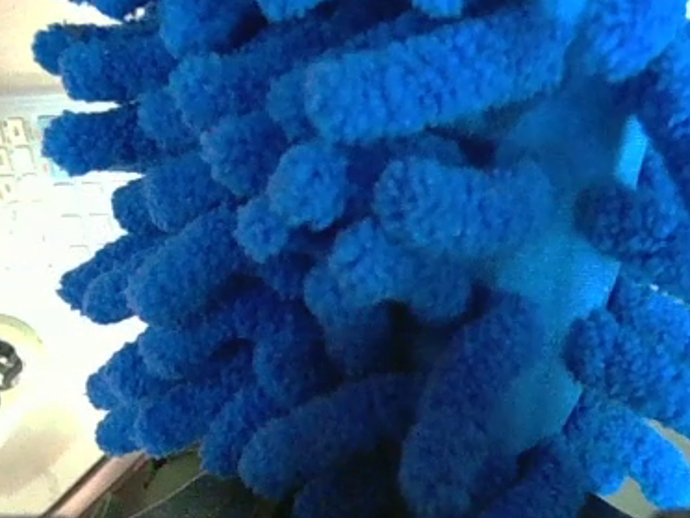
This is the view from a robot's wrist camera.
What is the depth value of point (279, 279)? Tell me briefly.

8.0 centimetres from the camera.

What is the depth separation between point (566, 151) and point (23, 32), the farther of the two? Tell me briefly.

Roughly 21.2 centimetres farther from the camera.

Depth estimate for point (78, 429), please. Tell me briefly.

Approximately 35.6 centimetres.

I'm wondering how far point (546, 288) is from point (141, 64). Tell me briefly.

~5.4 centimetres

